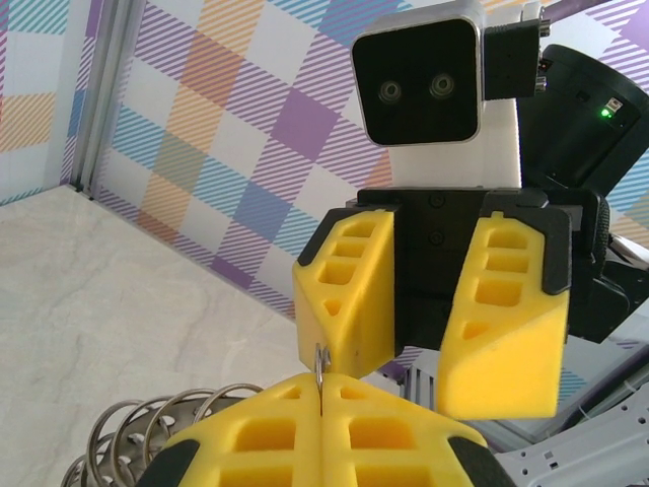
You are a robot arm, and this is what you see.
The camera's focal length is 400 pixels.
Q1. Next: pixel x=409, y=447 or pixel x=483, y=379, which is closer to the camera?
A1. pixel x=409, y=447

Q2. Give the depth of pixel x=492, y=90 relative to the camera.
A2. 13.7 centimeters

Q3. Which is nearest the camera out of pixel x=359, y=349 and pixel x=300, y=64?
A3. pixel x=359, y=349

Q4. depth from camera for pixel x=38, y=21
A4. 52.7 centimeters

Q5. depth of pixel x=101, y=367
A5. 48.2 centimeters

